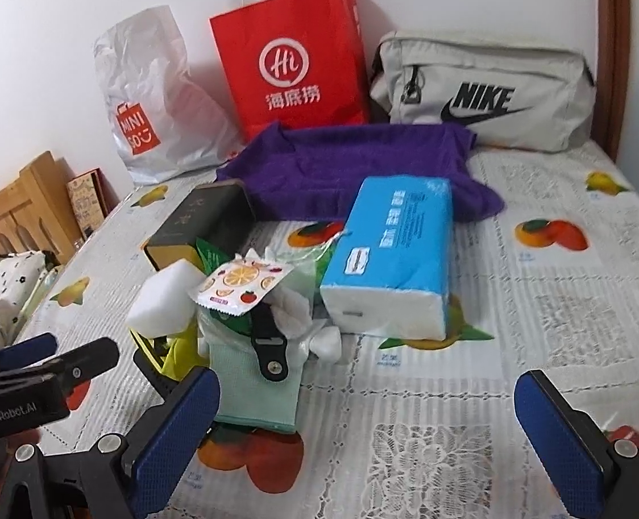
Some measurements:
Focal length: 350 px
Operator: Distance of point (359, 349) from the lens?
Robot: 0.263 metres
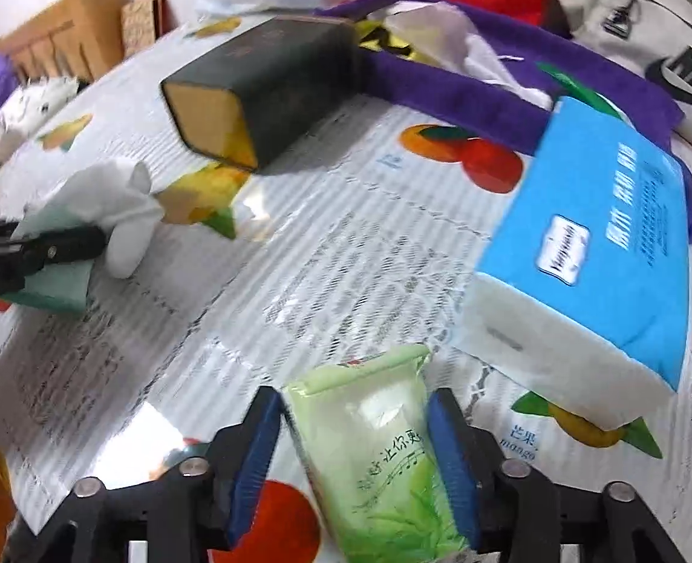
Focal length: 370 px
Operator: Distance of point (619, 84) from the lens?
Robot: 0.264 metres
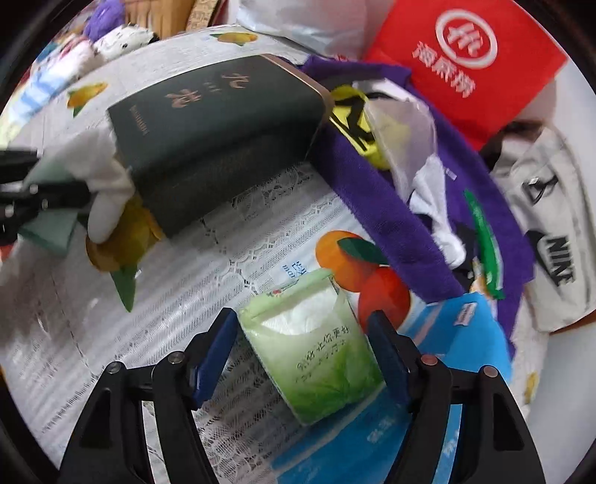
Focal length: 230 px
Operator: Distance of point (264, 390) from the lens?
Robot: 0.111 metres
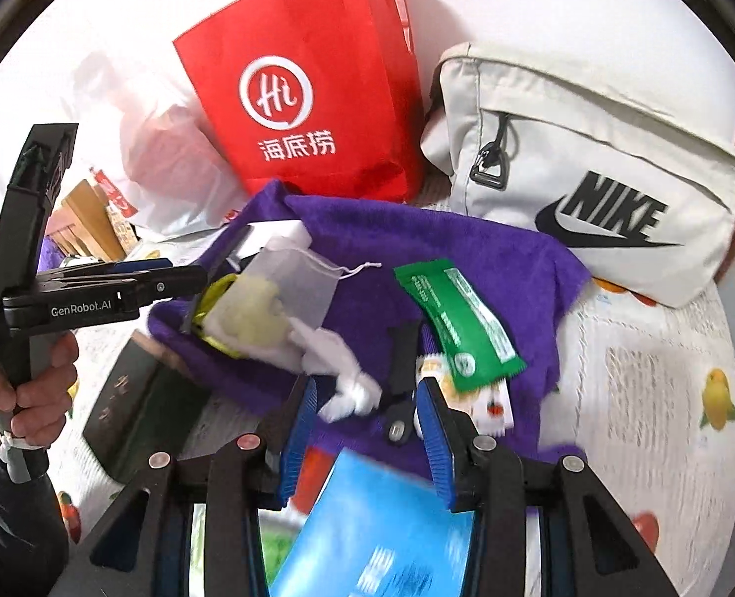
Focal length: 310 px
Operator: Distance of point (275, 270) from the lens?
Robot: 0.242 metres
